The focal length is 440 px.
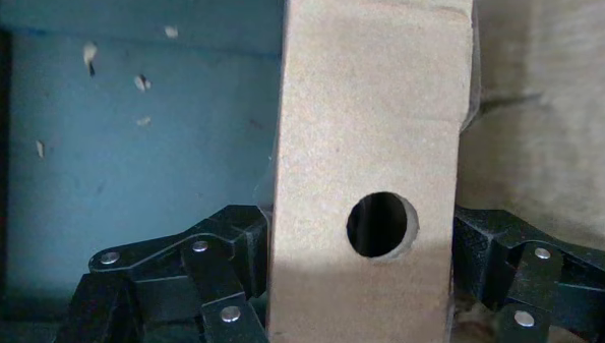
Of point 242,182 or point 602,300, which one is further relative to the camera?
point 242,182

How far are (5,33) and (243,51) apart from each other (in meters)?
0.133

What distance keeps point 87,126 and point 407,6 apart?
0.730 feet

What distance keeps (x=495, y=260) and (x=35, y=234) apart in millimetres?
277

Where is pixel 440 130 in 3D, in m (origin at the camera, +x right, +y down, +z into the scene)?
(0.039, -0.012, 0.123)

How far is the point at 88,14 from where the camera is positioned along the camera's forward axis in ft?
0.843

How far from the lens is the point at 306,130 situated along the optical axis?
0.120 meters

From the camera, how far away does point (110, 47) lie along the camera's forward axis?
0.270m

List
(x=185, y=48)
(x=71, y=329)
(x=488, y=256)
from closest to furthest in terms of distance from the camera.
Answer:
(x=71, y=329) < (x=488, y=256) < (x=185, y=48)

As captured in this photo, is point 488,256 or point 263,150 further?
point 263,150

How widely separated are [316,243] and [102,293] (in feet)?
0.172

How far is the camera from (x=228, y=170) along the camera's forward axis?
0.948 ft

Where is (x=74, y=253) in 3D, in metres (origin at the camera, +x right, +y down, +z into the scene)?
(-0.143, 0.052, 0.290)

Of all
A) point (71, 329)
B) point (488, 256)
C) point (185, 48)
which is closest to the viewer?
point (71, 329)

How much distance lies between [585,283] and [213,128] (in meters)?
0.228

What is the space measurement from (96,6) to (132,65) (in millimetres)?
36

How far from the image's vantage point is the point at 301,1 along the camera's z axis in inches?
4.71

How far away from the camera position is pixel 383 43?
122 mm

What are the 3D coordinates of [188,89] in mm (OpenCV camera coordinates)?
(-69, -51, 278)

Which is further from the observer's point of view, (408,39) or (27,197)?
(27,197)

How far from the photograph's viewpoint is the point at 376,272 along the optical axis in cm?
12.2

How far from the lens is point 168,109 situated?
0.279m

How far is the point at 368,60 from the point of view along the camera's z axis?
0.121m
